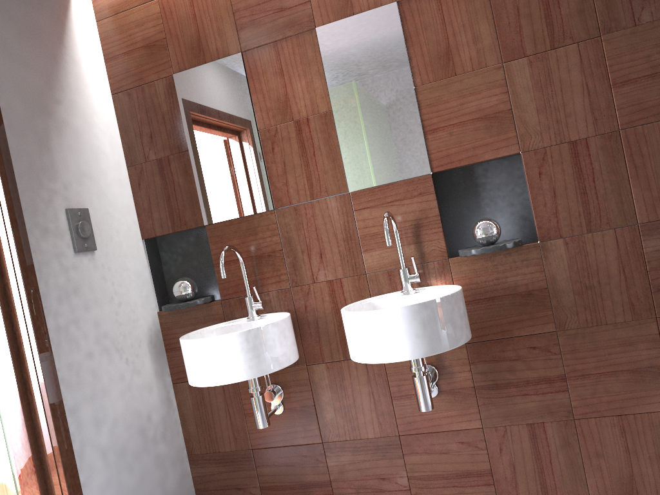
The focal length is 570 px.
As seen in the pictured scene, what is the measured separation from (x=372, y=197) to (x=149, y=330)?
3.57ft

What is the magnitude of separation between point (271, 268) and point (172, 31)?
1.06 metres

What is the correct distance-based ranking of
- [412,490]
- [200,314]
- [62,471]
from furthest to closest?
[200,314] > [412,490] > [62,471]

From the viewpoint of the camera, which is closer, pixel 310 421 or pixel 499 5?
pixel 499 5

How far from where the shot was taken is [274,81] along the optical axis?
2235 mm

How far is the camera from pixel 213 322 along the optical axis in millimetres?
2390

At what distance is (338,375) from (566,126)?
1.23m

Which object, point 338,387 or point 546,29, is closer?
point 546,29

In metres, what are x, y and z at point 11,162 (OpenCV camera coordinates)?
(-1.05, -0.28, 1.88)

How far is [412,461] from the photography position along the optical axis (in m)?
2.19

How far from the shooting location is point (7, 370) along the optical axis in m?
1.83

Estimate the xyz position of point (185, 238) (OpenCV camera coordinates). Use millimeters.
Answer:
(-641, -39, 2533)

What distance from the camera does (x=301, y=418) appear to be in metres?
2.30

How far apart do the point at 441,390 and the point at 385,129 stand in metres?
0.99

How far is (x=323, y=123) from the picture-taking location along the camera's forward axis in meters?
2.19

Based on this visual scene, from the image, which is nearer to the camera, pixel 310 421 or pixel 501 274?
pixel 501 274

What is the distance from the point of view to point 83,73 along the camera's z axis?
2.31 meters

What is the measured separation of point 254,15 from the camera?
2.24 m

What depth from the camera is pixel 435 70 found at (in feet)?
6.75

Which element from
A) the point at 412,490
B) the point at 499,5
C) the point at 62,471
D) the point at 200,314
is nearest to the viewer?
the point at 62,471

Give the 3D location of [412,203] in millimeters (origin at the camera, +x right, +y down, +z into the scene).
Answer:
(304, -163, 2115)

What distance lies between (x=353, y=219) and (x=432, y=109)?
496 millimetres

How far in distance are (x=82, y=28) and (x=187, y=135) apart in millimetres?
615
